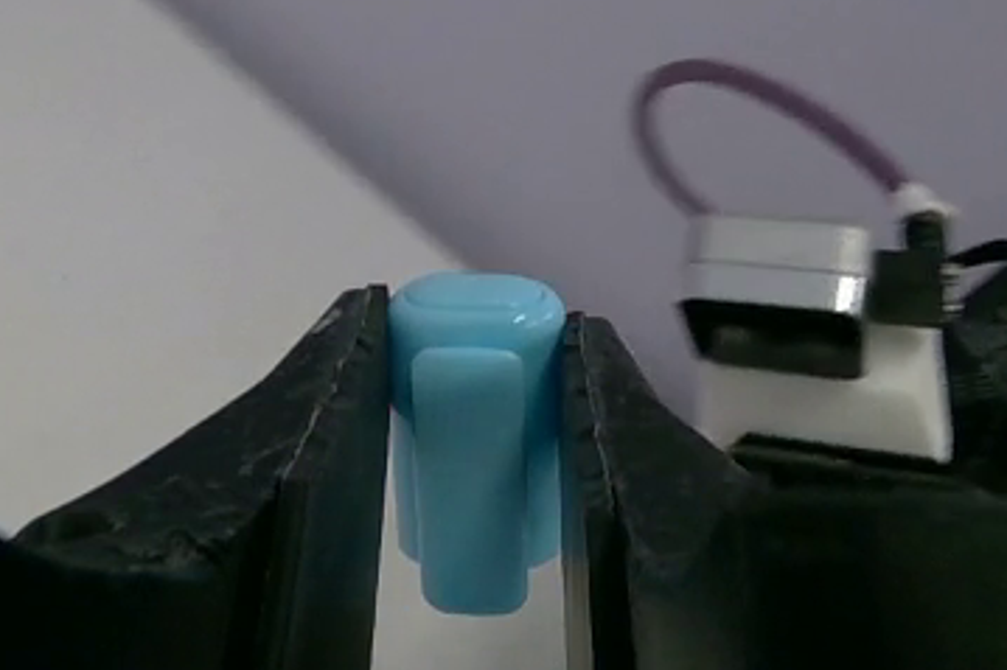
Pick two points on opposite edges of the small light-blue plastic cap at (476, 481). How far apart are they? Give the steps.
Real size ~ 4.6 cm
Endpoints: (476, 273), (476, 615)
Apparent size = 615 - 273 = 342 px
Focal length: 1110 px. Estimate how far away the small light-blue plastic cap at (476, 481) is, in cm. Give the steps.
Distance = focal length * real size / apparent size = 1110 * 4.6 / 342 = 14.9 cm
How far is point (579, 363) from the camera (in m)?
0.12
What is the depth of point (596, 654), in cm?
7.3
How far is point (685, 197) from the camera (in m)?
0.75
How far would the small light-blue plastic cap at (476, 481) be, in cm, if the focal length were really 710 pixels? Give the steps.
Distance = focal length * real size / apparent size = 710 * 4.6 / 342 = 9.5 cm
